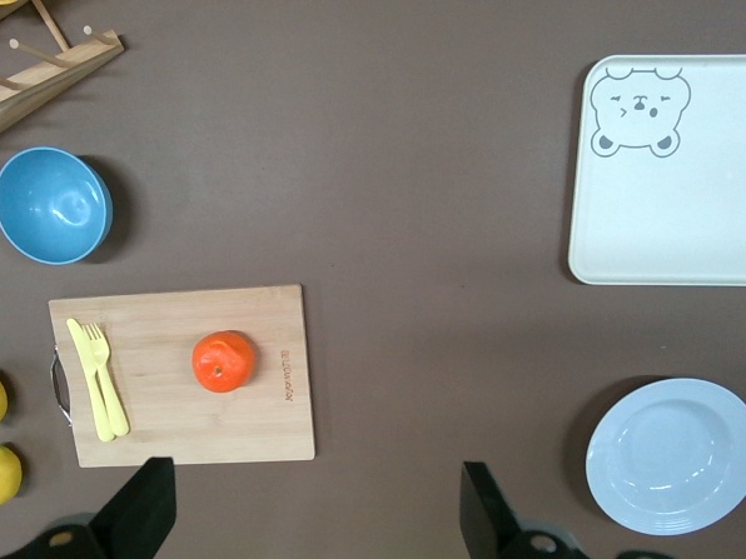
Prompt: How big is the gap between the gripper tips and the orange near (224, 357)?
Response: Approx. 43.3 centimeters.

